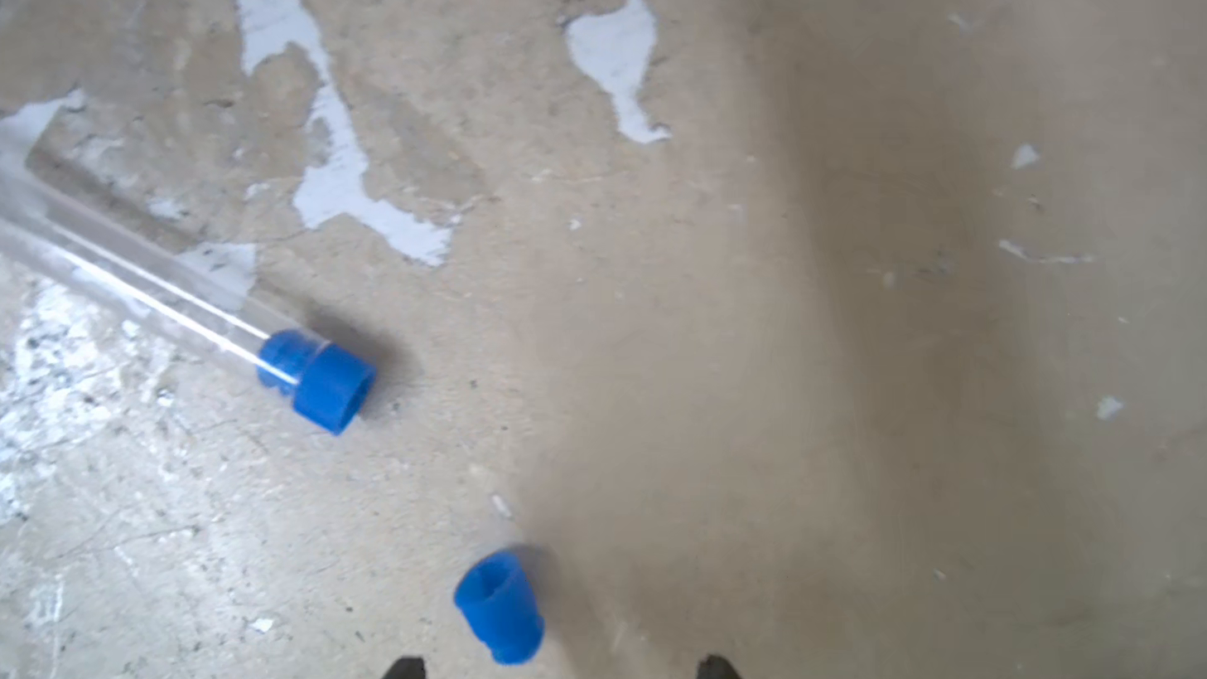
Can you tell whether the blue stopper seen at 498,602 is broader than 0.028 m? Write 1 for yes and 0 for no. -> 0
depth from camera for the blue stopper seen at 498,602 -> about 124 mm
